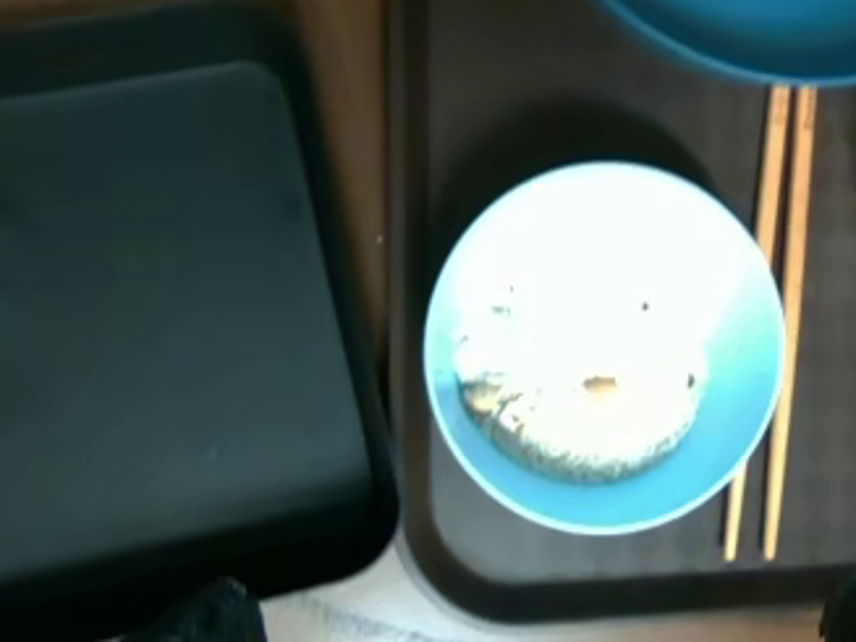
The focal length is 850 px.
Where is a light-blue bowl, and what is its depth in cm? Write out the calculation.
Pixel: (603, 226)
Opposite edges: (604, 163), (604, 533)
Size in the image = 533 - 163 = 370 px
Real size: about 12.3 cm
Distance = focal length * real size / size in the image = 850 * 12.3 / 370 = 28.3 cm
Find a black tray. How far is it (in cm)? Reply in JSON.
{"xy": [40, 423], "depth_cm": 29.2}
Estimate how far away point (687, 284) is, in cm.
30.6
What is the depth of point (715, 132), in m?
0.331
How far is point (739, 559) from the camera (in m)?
0.338
